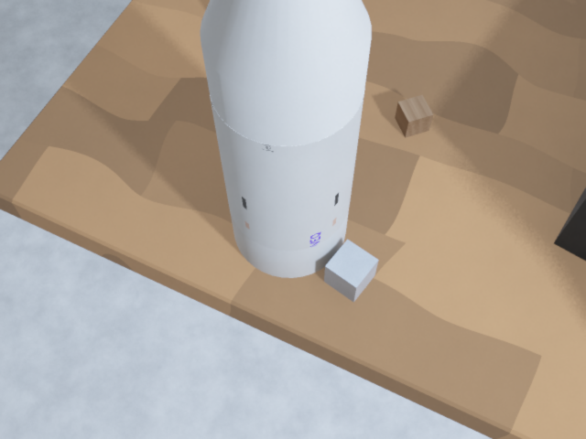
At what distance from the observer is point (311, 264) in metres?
0.441

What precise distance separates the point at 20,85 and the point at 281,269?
139.4 centimetres

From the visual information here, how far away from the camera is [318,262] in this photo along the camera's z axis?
443mm

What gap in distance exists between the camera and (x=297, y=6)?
26.6cm

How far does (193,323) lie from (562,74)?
37.79 inches

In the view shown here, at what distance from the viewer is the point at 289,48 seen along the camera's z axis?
0.277 meters

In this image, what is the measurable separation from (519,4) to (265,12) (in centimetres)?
37.2

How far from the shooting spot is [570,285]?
0.449m

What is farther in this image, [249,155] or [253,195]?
[253,195]

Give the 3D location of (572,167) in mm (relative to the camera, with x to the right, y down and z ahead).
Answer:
(198, -37, 492)

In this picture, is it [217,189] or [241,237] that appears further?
[217,189]

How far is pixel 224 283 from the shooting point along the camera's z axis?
45.1 cm

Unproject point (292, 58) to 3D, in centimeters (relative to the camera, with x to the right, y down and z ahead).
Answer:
(0.0, -6.5, 27.9)

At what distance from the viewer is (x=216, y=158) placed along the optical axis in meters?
0.498

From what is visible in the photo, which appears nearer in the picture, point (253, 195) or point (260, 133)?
point (260, 133)

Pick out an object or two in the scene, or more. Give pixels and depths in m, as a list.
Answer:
- cube (413, 116): 0.491 m

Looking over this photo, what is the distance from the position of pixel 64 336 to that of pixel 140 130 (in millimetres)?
935

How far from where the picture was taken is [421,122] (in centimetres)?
49.5
